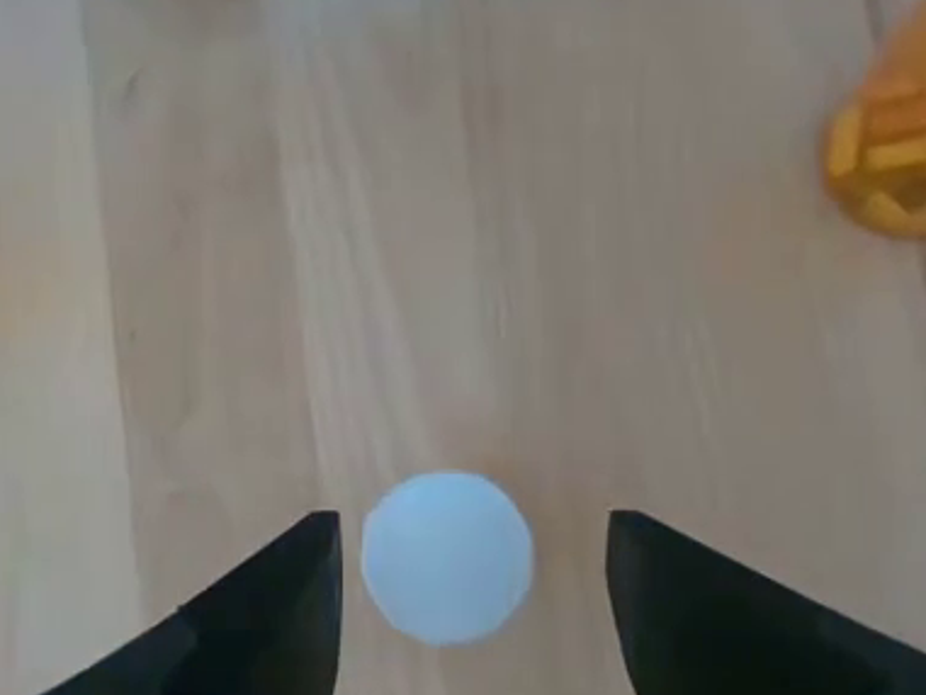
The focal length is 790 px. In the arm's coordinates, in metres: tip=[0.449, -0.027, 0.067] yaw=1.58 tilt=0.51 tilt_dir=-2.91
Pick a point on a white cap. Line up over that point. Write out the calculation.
White cap: pixel (450, 555)
Going straight down, the gripper lands at: (483, 549)
Gap right in the image: about -0.005 m
Gap up in the image: about -0.001 m
Image right, in the arm's axes = (cos(yaw), sin(yaw)) = (cos(1.58), sin(1.58)) = (-0.009, 1.000)
Image up, in the arm's axes = (-sin(yaw), cos(yaw)) = (-1.000, -0.009)
Move = gap right * image right + gap up * image up = -0.005 * (-0.009, 1.000) + (-0.001) * (-1.000, -0.009) = (0.001, -0.005) m
New position = tip + move = (0.449, -0.027) + (0.001, -0.005) = (0.450, -0.032) m
Distance to move = sqrt(0.001^2 + (-0.005)^2) = 0.005 m
Lined up before moving (within 0.02 m)? 0.005 < 0.02, so yes
